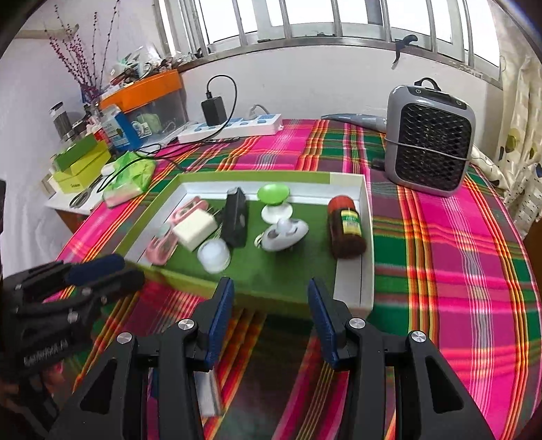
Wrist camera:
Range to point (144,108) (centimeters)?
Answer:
Around 50.7cm
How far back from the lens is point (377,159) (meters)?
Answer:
Around 0.284m
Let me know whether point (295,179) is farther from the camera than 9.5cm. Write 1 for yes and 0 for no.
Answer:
1
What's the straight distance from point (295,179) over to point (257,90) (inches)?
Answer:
Around 19.4in
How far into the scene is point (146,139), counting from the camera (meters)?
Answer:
Around 0.587m
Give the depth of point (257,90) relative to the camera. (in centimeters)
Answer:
Around 56.7cm
